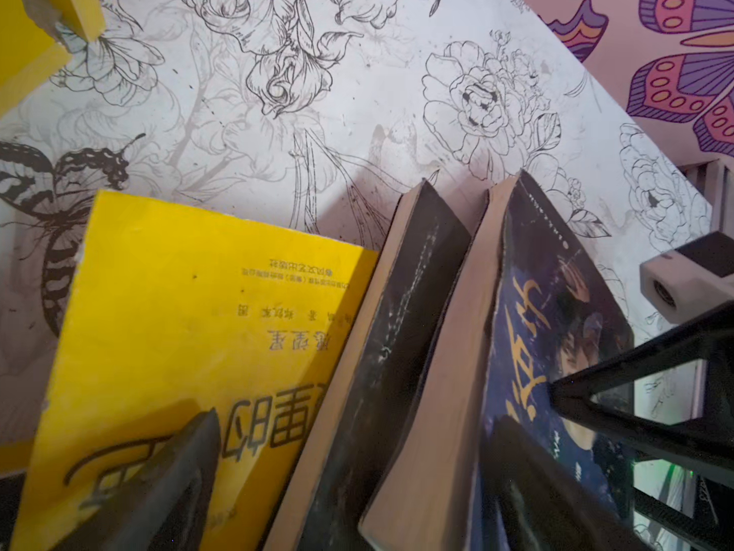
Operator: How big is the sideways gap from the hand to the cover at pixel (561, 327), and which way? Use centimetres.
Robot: right: 11.2 centimetres
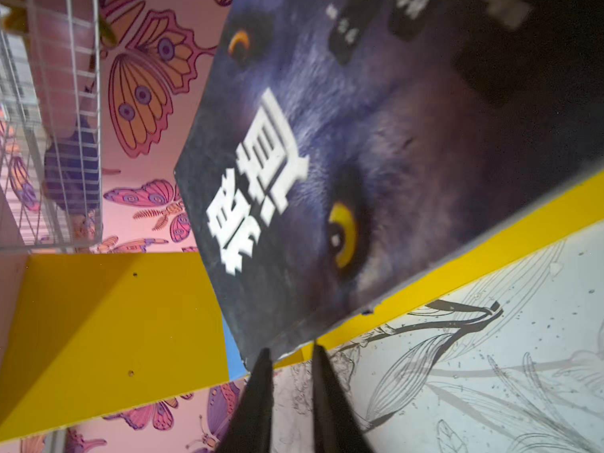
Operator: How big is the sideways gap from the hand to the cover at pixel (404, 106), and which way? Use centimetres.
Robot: right: 3.4 centimetres
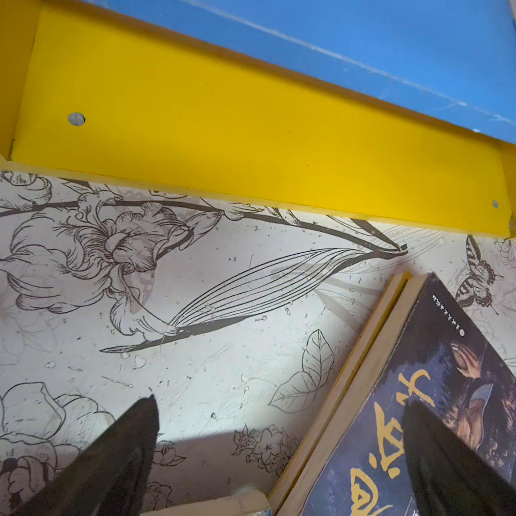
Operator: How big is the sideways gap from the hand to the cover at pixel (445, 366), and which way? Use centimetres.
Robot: right: 13.4 centimetres
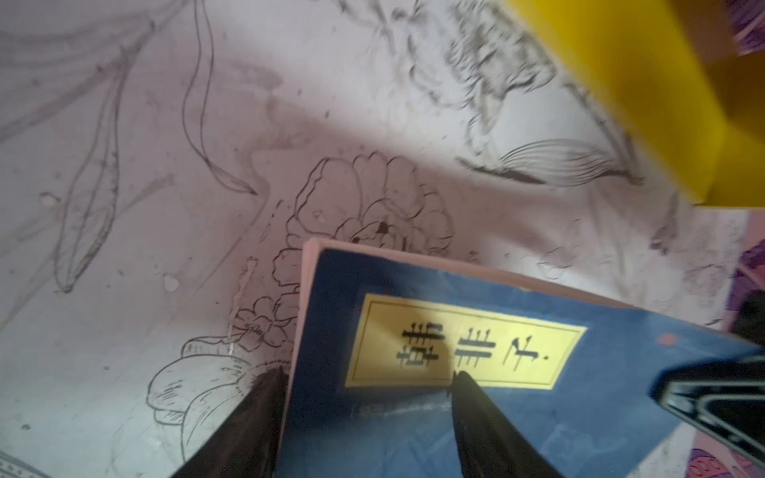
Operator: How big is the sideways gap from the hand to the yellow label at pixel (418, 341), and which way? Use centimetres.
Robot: right: 1.7 centimetres
